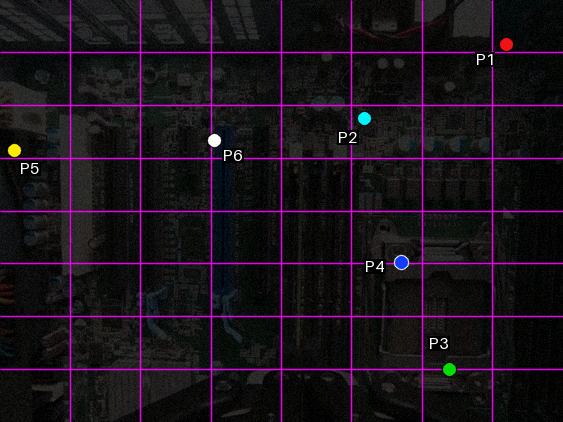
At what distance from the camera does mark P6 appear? ~19.5 cm
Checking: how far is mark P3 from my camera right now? ~19.0 cm
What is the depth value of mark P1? ~18.6 cm
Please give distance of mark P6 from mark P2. ~8.5 cm
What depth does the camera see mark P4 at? ~19.0 cm
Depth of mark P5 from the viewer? ~19.2 cm
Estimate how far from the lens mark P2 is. ~19.1 cm
